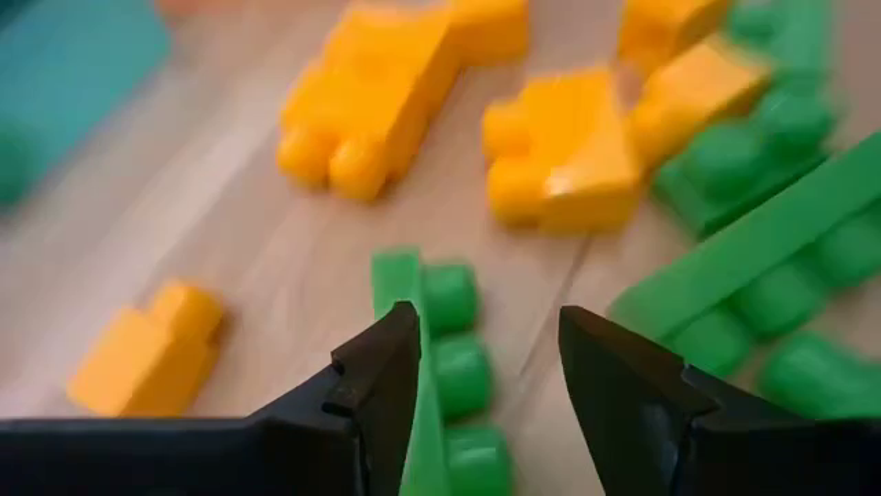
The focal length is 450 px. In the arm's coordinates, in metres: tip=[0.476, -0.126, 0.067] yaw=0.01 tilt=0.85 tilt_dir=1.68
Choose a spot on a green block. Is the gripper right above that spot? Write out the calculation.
Green block: at (461, 372)
Spot straight below the gripper: (491, 377)
Error right in the picture ≈ -0.010 m
Error up in the picture ≈ 0.001 m
Picture right, in the arm's axes = (cos(yaw), sin(yaw)) = (cos(0.01), sin(0.01)) = (1.000, 0.010)
Picture up, in the arm's axes = (-sin(yaw), cos(yaw)) = (-0.010, 1.000)
Move = error right · picture right + error up · picture up = -0.010 · (1.000, 0.010) + 0.001 · (-0.010, 1.000) = (-0.010, 0.001) m
Goal = tip + move = (0.476, -0.126) + (-0.010, 0.001) = (0.466, -0.125) m
Length of the move = √((-0.010)² + 0.001²) = 0.010 m
Lined up (within 0.02 m)? 0.010 < 0.02, so yes
